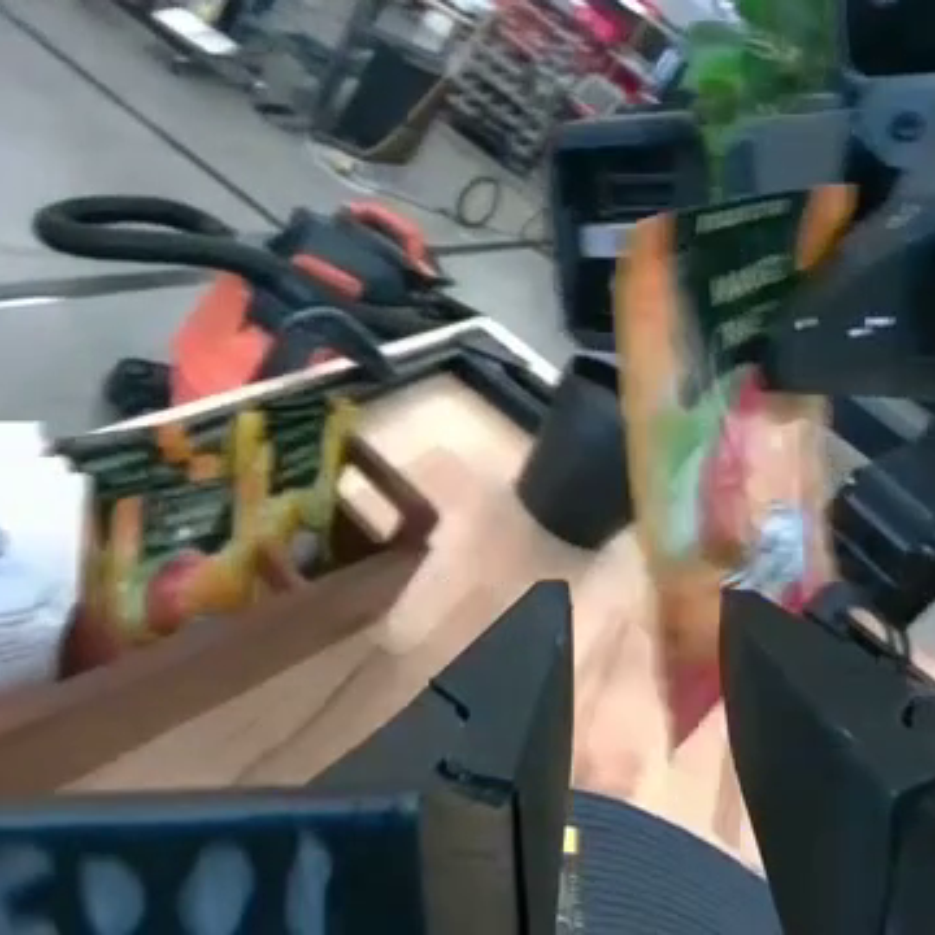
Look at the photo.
**Question:** So in this frame, is the gripper off to the right or the left of the brown wooden tray at <240, 598>?
A) left
B) right
**Answer:** B

**Question:** If we drive the gripper forward 0.3 metres, do the fingertips go past the point where they'd be even with the brown wooden tray at <240, 598>?
A) No
B) Yes
**Answer:** B

